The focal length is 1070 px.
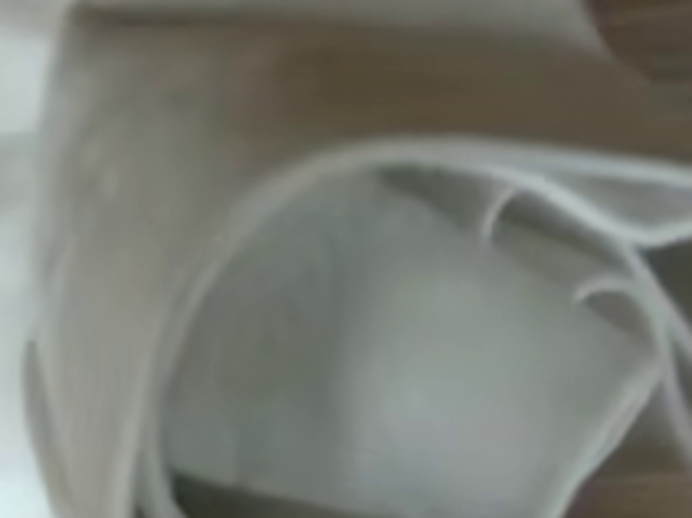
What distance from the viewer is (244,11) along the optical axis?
0.484 feet

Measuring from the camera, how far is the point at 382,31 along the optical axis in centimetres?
15.0

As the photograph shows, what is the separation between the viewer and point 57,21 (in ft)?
0.472

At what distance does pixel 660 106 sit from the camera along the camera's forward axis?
165 millimetres
